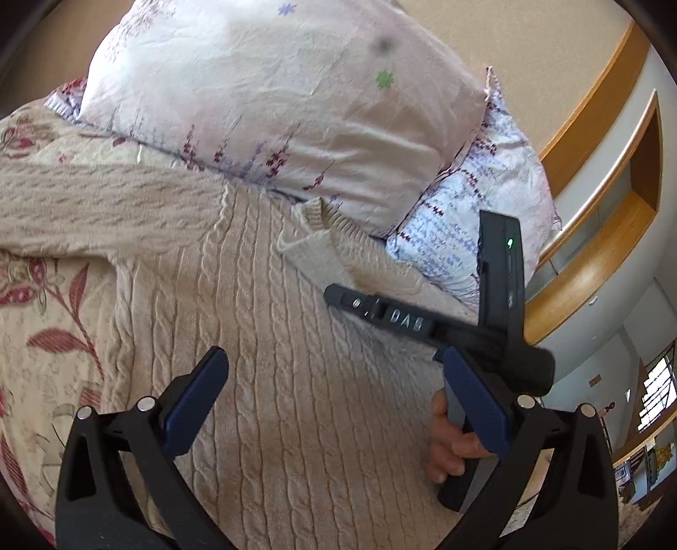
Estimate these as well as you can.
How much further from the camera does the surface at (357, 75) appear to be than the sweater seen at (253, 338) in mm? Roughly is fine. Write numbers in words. Fifty-five millimetres
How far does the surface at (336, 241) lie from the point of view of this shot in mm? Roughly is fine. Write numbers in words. Three hundred twenty-six millimetres
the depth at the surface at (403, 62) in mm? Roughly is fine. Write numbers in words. Two hundred seventeen millimetres
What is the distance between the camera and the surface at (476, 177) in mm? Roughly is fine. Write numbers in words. Three hundred sixty-nine millimetres
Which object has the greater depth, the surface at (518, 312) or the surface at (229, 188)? The surface at (229, 188)
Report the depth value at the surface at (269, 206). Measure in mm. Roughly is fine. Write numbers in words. Two hundred seventy-two millimetres
